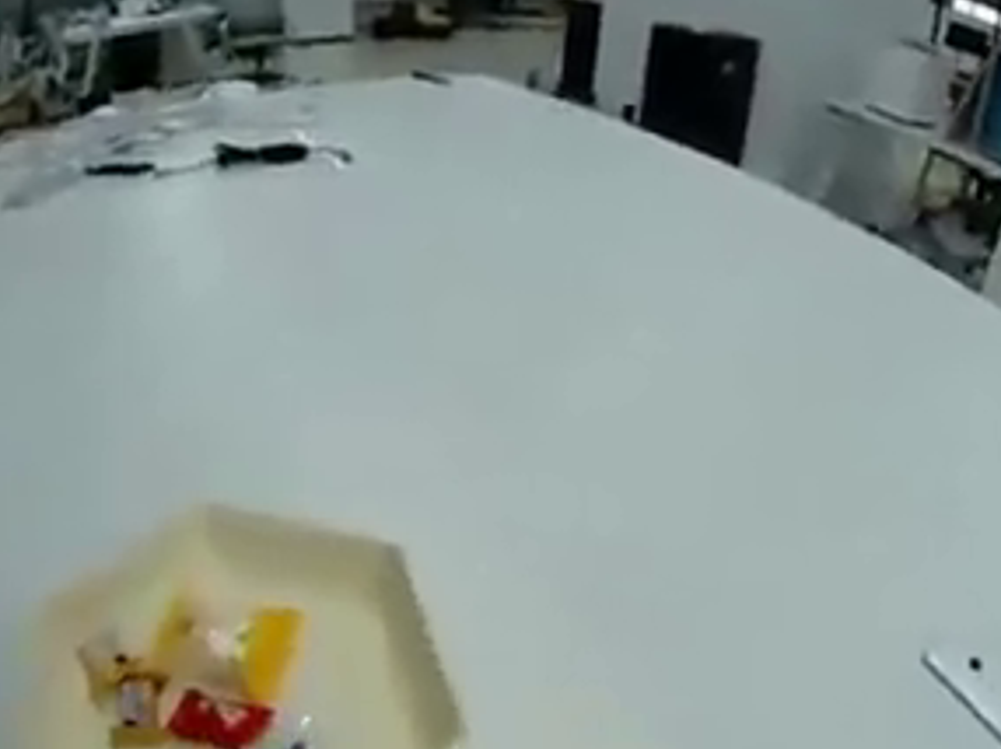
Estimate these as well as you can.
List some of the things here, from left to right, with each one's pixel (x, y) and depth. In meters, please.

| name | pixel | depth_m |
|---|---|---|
| gray mesh chair | [71, 82] | 4.226 |
| black speaker | [698, 82] | 2.359 |

